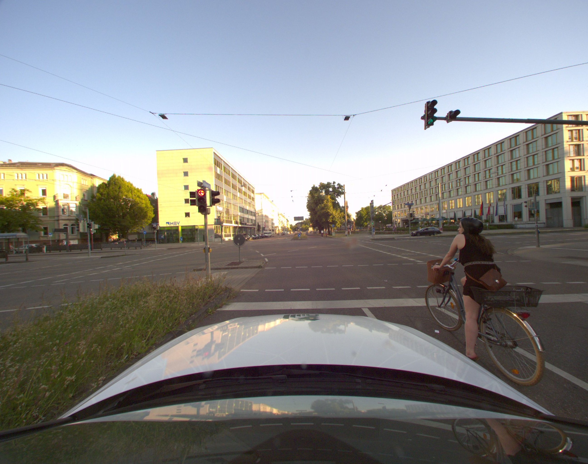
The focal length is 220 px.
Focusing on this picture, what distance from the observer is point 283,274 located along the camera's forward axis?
27.4 ft

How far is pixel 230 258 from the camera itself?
1440 centimetres

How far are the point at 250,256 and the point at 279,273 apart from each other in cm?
702

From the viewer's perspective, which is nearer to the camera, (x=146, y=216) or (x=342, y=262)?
(x=342, y=262)

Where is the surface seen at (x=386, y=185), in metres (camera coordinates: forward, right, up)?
(21.58, 8.65, 4.35)

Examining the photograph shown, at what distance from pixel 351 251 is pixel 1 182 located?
67148 mm

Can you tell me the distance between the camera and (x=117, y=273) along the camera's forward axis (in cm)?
1091

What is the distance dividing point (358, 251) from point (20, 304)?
15.6 metres

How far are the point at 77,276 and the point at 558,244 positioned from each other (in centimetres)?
2902

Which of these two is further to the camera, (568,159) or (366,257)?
(568,159)

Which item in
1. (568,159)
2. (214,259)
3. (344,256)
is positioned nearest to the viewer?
(344,256)

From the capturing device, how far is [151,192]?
7856cm

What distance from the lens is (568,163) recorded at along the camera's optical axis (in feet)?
143

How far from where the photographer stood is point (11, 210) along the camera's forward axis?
39.0 metres

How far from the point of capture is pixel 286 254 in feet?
50.7

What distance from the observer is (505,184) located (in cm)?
5645

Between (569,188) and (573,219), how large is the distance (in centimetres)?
603

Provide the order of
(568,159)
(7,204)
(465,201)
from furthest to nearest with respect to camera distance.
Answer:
(465,201), (568,159), (7,204)

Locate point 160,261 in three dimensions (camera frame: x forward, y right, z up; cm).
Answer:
(1510, -948, -207)

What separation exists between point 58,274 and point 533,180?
254ft

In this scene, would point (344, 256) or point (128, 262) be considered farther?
point (128, 262)

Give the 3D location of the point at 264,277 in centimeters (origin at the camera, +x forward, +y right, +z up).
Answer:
(779, -120, -163)

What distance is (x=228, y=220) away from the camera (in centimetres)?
6433
